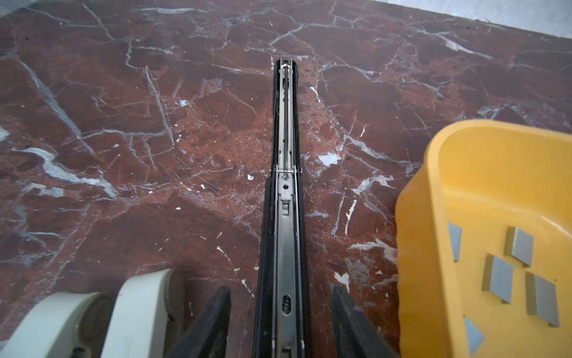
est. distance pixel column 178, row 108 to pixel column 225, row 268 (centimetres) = 17.4
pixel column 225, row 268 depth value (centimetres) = 14.7
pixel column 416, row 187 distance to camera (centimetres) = 12.9
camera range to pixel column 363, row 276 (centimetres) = 14.5
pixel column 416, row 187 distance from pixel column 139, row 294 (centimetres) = 17.4
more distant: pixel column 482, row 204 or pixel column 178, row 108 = pixel column 178, row 108
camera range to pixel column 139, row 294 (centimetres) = 11.0
